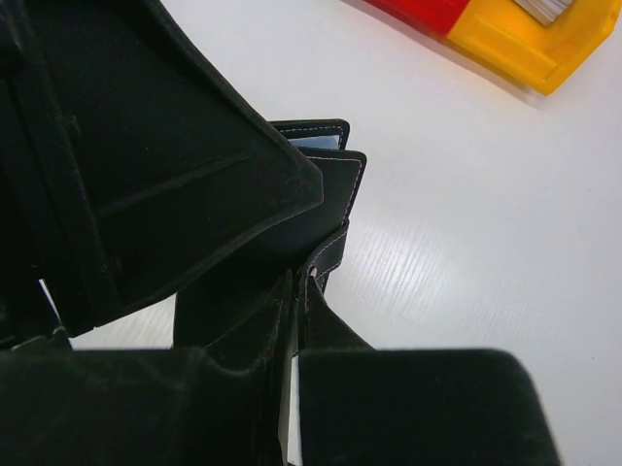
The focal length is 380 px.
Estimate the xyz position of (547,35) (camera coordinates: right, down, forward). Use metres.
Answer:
(0.248, -0.212, 0.399)

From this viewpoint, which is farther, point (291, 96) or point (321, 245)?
point (291, 96)

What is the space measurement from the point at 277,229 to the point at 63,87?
0.079 metres

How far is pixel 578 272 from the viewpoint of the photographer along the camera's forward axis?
0.397m

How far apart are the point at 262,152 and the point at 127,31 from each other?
43 mm

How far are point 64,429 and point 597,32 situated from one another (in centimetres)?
45.4

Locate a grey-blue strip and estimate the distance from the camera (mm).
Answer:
(316,142), 143 mm

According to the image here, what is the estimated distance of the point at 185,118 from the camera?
0.089 metres

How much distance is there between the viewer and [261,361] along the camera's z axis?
0.237 feet

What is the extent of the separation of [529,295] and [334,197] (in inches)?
12.99

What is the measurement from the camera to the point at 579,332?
39.3cm

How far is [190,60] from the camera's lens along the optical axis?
8.2cm

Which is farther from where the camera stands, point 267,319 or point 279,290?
point 279,290

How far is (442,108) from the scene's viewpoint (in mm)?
390

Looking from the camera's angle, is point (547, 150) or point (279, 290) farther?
point (547, 150)

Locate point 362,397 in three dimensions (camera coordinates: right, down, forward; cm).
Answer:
(0.4, 1.4, 3.2)

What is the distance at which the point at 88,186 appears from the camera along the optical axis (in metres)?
0.078

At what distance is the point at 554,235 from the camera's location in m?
0.396
